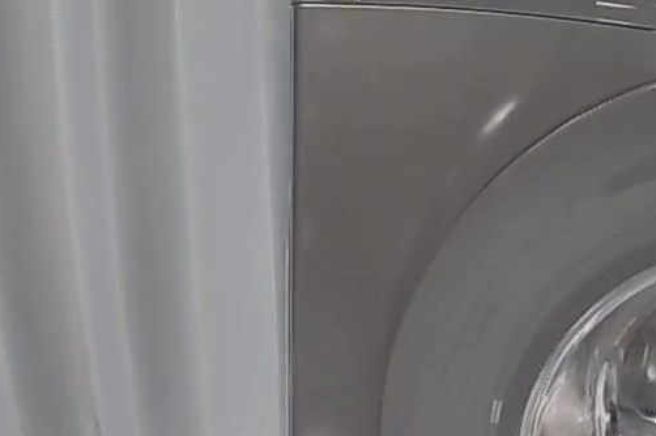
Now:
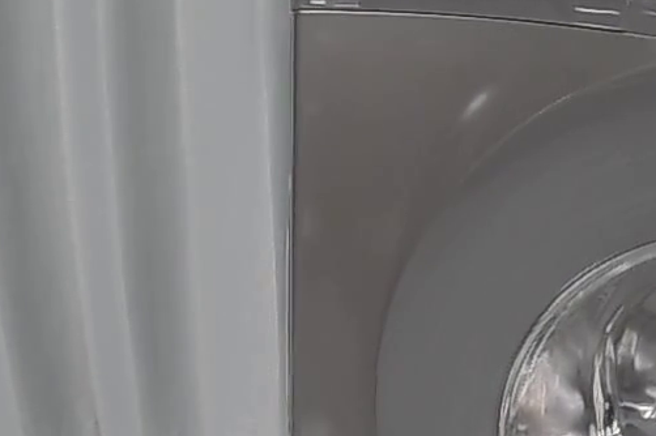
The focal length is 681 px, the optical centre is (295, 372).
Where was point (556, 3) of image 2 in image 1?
out of view
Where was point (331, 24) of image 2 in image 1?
[336, 17]
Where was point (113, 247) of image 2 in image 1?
[109, 254]
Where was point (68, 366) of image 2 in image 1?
[64, 376]
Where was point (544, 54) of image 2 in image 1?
[566, 52]
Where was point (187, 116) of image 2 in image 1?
[186, 119]
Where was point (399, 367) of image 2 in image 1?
[408, 391]
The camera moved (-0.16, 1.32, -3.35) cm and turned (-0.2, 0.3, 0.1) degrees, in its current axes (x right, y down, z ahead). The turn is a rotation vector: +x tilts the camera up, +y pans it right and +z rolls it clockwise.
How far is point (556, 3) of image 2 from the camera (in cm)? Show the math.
Match in image 1: out of view, so can't triangulate
Depth by eye: about 38.1 cm
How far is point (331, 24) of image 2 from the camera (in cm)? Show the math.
Match in image 1: (336, 17)
Lens distortion: too large to triangulate
Depth by eye: about 39.3 cm
